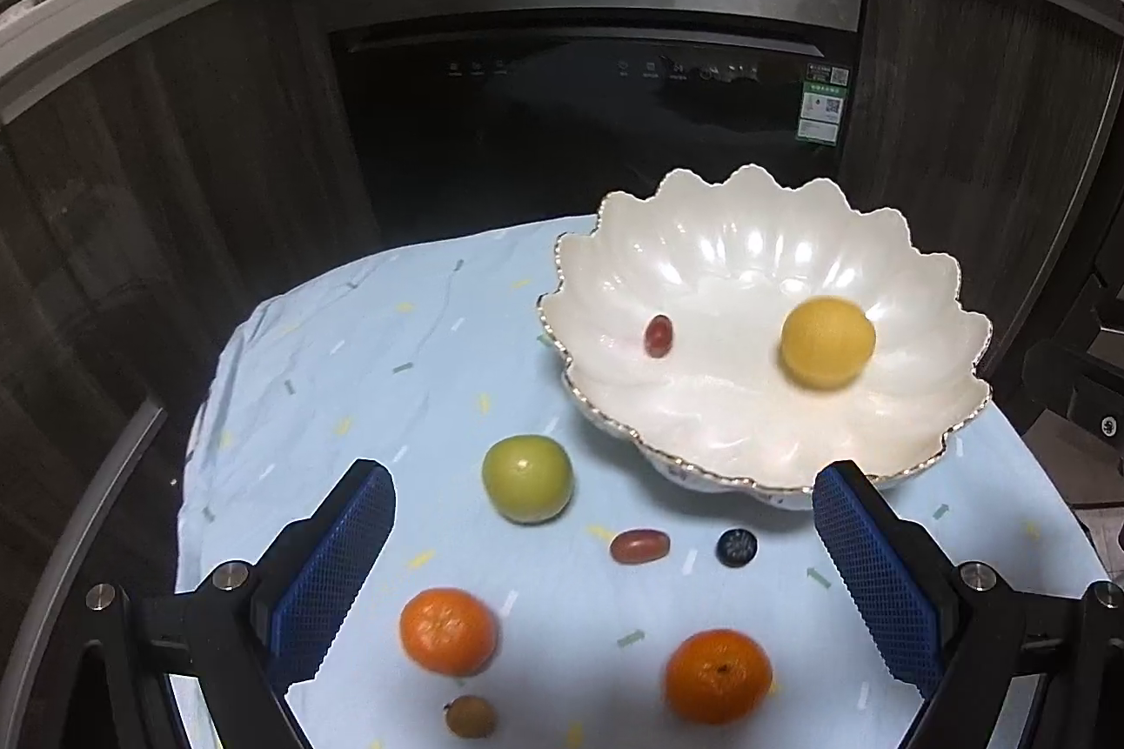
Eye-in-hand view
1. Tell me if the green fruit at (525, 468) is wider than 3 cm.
yes
